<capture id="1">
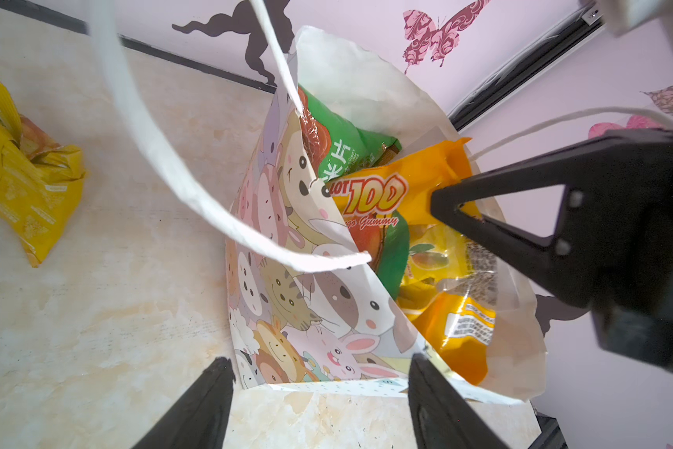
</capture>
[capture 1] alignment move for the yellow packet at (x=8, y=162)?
Approximately 24.8 cm left and 3.3 cm up.
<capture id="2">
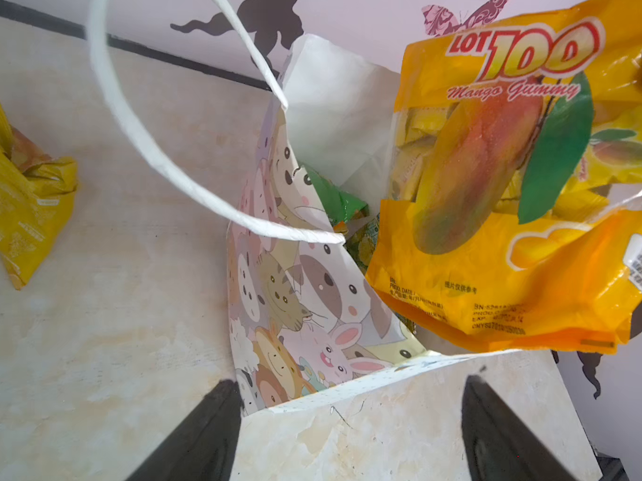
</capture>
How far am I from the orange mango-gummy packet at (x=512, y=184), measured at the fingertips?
The fingertips are 12.0 cm from the orange mango-gummy packet at (x=512, y=184).
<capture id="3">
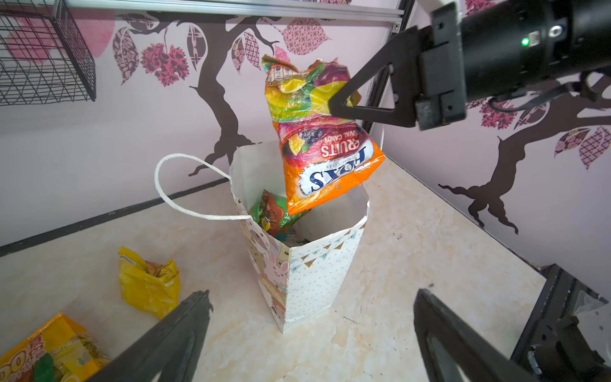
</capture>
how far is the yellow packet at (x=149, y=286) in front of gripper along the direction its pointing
19.4 cm in the pointing direction.
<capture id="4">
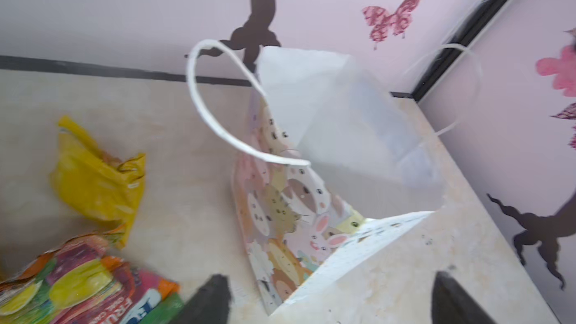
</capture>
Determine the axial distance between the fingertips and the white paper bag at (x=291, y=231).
About 14.3 cm along the axis.
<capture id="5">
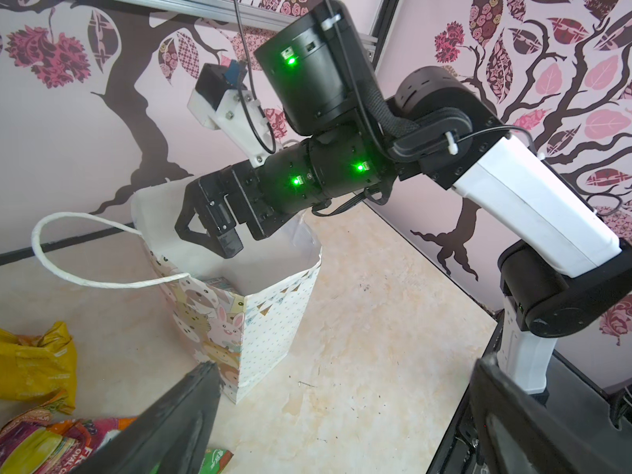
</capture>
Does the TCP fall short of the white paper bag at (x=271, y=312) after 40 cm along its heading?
no
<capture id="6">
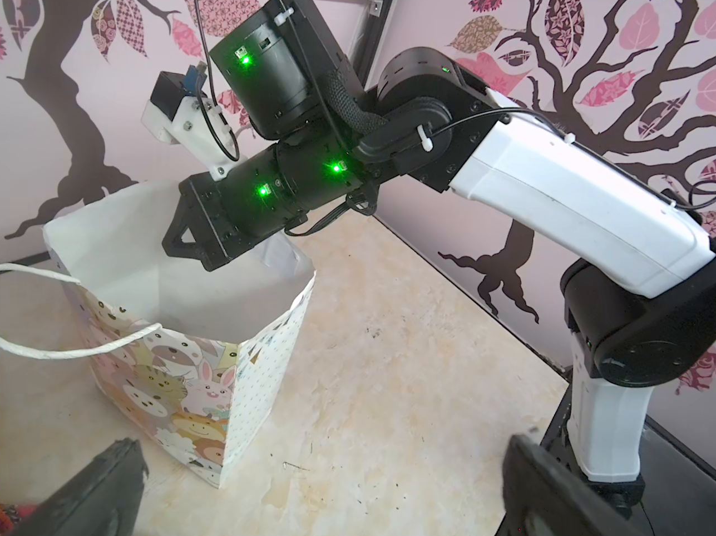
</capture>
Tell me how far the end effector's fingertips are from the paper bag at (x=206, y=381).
roughly 24.9 cm
